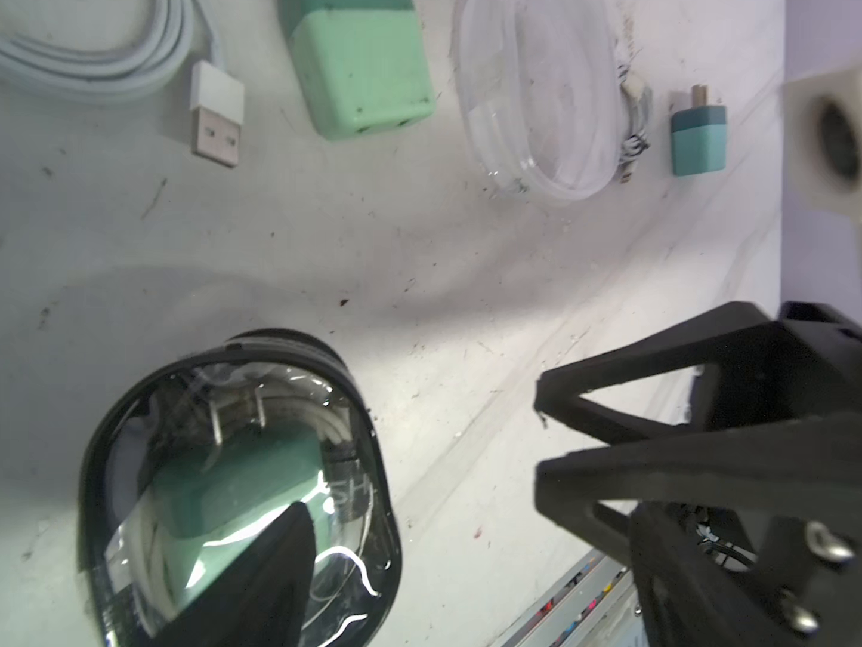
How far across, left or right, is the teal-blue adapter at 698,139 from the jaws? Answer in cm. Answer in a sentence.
The side offset from the fingertips to the teal-blue adapter at 698,139 works out to 16.6 cm right.
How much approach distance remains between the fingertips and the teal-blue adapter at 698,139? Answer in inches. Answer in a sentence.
In the gripper's forward direction, the gap from the tips to the teal-blue adapter at 698,139 measures 10.2 in.
